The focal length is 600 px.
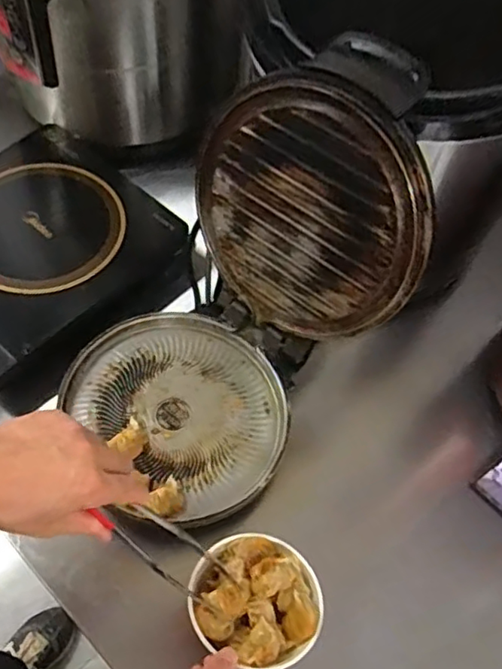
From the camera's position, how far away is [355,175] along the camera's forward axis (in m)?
0.556

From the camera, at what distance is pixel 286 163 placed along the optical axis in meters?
0.584

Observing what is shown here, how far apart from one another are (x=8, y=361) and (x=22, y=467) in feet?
0.903

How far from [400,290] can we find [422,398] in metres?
0.383

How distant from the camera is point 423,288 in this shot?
2.599ft

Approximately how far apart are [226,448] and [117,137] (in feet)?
1.595

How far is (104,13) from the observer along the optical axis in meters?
0.730

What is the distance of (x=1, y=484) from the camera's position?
14.95 inches

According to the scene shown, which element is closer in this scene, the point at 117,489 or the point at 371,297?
the point at 117,489

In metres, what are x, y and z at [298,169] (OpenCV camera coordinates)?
(0.036, -0.141, 0.581)

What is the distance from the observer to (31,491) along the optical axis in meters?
0.386

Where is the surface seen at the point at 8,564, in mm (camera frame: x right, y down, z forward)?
(-583, 556, 1296)

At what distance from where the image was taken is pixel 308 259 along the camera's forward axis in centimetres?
61.4

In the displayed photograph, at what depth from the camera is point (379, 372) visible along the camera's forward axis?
0.971 meters

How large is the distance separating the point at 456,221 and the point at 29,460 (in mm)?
535

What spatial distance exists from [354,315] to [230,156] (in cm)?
19.6

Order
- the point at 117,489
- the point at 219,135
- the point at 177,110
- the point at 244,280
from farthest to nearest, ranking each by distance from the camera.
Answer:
1. the point at 177,110
2. the point at 244,280
3. the point at 219,135
4. the point at 117,489

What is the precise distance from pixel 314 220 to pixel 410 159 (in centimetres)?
9.9

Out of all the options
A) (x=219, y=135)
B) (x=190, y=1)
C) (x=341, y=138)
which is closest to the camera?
(x=341, y=138)

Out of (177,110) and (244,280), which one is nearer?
(244,280)

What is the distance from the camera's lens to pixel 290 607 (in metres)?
0.510

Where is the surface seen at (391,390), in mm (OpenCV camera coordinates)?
(206, 96, 948)

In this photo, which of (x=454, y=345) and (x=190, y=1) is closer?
(x=190, y=1)
